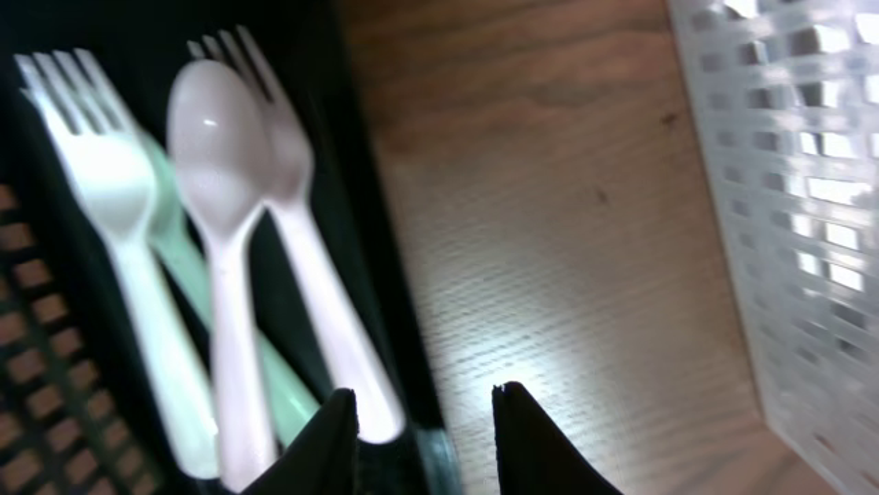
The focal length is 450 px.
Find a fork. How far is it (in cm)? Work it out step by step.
Pixel: (352, 359)
Edges: (221, 31), (396, 436)
Size in the image = sqrt((396 - 221)^2 + (436 - 31)^2) = 441 px
Real size ≈ 16.3 cm
Depth = focal length * real size / size in the image = 450 * 16.3 / 441 = 16.6 cm
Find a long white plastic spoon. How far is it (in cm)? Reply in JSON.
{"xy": [217, 142], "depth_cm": 14.1}
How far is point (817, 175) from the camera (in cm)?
12.7
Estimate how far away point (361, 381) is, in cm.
17.5
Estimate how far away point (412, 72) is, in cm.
16.0
